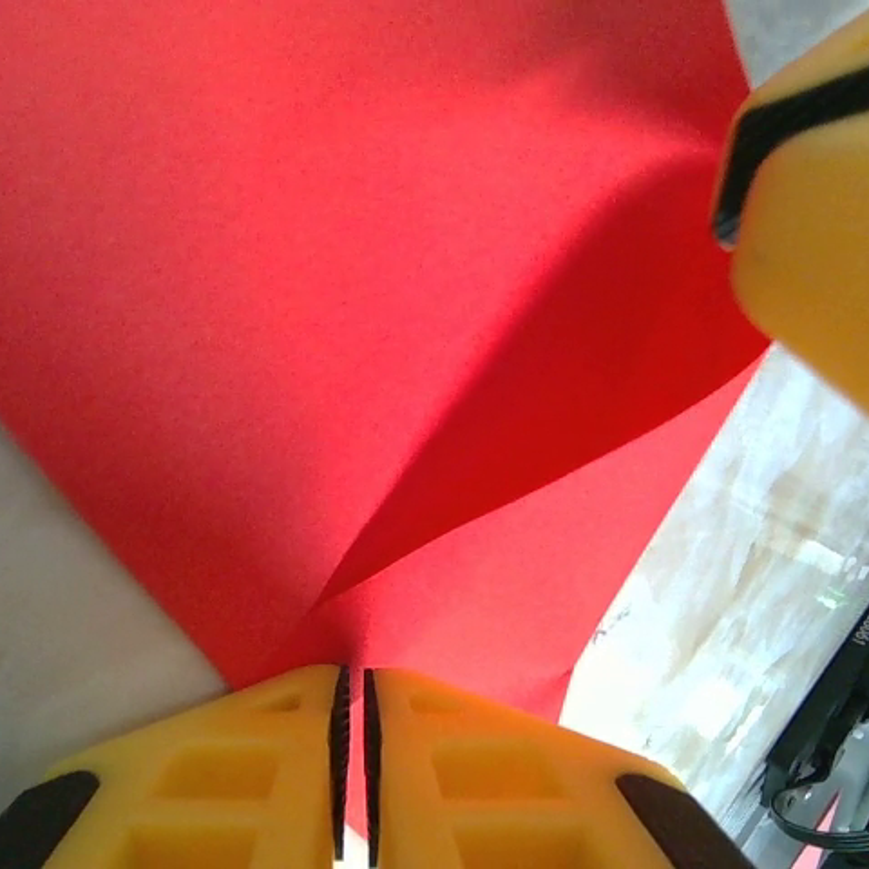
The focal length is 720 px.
**Question:** Is the robot's tool lined up with the red paper sheet at (337, 290), allowing 2 centimetres of error? Return a boolean.
**Answer:** false

**Question:** Looking at this photo, what's the depth of the red paper sheet at (337, 290)?
**Answer:** The red paper sheet at (337, 290) appears at a camera distance of 7.2 centimetres.

